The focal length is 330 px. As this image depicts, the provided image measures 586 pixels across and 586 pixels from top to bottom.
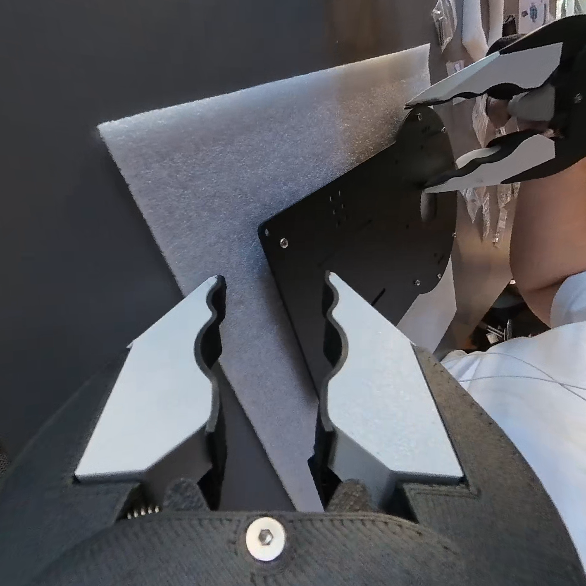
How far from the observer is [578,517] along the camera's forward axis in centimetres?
21.3

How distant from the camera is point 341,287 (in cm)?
12.1

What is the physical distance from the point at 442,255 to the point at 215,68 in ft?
0.91

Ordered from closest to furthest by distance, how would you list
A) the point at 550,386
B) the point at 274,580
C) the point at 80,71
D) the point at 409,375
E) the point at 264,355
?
the point at 274,580, the point at 409,375, the point at 80,71, the point at 264,355, the point at 550,386

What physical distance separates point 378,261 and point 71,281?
0.20 meters

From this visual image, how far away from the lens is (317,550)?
1.87 inches

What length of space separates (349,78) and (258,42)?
3.15 inches

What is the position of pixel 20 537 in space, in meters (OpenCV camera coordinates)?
(-0.044, 0.040, 0.050)

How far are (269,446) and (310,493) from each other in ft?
0.20

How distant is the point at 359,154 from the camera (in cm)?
24.1

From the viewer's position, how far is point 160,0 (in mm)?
133

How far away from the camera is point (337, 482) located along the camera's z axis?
0.716 ft

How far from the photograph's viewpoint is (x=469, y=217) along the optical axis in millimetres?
448

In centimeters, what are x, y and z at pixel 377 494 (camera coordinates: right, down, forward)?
(1.6, 4.0, 6.4)

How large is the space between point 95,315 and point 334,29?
0.22m

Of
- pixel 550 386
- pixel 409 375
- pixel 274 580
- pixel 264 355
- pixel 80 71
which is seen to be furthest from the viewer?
pixel 550 386

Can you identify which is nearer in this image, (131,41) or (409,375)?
(409,375)

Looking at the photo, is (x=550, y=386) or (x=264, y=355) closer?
(x=264, y=355)

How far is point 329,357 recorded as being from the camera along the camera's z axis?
0.11 m

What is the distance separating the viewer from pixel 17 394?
0.10 metres

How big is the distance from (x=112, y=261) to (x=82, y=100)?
0.179 feet

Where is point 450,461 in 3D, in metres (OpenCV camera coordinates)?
(0.030, 0.033, 0.065)
